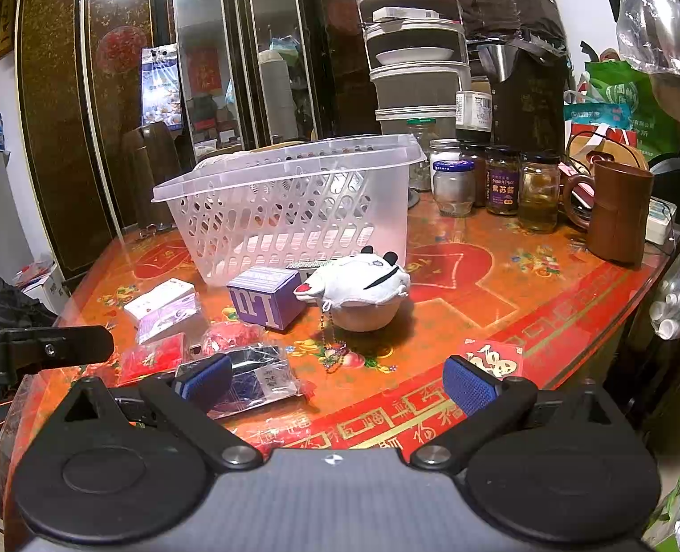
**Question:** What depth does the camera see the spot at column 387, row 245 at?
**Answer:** 306 mm

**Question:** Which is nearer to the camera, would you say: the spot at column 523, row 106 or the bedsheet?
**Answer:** I can't tell, because I don't see any bedsheet.

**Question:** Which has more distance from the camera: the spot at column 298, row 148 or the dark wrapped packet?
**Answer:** the spot at column 298, row 148

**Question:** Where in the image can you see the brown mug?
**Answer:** column 619, row 214

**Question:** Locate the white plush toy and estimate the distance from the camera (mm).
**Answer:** column 358, row 288, 222 mm

